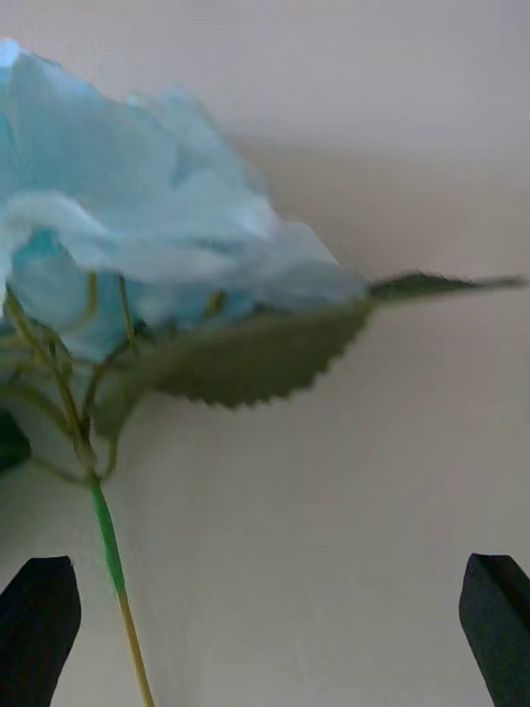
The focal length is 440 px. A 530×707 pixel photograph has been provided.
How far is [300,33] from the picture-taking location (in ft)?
0.453

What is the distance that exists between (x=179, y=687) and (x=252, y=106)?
194 mm

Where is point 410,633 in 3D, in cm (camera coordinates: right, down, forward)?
(4.8, 8.9, 13.7)

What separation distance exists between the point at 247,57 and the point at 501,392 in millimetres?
134

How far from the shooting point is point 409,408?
0.446 feet

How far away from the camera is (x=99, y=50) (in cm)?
14.5

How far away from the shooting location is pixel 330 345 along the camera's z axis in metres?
0.138

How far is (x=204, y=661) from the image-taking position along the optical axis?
0.144 meters

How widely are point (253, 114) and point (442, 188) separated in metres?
0.065

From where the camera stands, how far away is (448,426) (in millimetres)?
135

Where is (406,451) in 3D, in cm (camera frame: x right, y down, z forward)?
(4.6, 3.0, 13.6)

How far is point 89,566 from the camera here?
0.147 m

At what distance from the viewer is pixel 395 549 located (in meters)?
0.137

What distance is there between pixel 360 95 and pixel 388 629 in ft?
0.559
